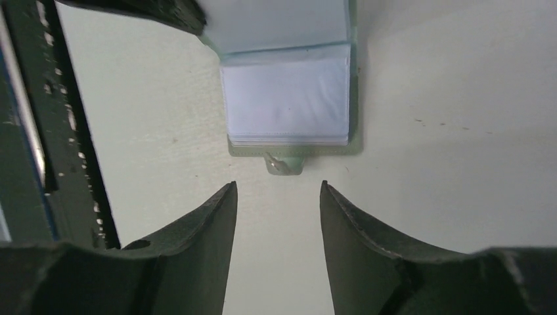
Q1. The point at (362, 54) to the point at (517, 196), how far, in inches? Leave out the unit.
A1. 5.8

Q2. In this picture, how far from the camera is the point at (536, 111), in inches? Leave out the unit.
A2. 7.3

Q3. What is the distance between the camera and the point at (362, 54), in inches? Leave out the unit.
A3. 8.0

